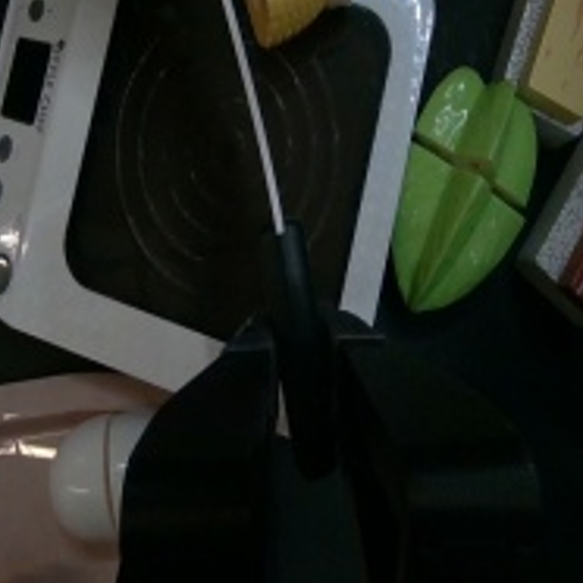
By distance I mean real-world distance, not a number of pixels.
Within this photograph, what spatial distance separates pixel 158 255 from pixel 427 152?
11.2 cm

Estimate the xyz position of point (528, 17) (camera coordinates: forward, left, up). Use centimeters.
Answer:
(21.0, -10.1, 8.8)

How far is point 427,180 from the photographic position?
201 millimetres

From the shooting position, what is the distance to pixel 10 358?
216 millimetres

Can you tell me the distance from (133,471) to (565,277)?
18.8cm

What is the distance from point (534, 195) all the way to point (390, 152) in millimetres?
78

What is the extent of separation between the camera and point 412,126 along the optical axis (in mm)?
199

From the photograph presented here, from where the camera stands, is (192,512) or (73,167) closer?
(192,512)

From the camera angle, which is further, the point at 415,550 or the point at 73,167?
the point at 73,167

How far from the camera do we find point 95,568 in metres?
0.214

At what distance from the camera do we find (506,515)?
73 millimetres

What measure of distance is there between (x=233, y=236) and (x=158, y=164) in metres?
0.037

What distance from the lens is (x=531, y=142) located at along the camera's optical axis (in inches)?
7.84

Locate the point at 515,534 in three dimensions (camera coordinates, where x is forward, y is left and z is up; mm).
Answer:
(73, -32, -26)

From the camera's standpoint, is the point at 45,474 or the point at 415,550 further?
the point at 45,474

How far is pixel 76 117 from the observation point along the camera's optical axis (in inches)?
7.34

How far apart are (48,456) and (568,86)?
25.0 cm

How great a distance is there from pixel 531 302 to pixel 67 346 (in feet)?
0.652

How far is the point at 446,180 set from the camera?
200mm

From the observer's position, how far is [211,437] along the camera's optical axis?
79mm

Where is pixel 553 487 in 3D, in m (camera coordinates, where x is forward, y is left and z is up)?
(0.223, -0.114, -0.064)
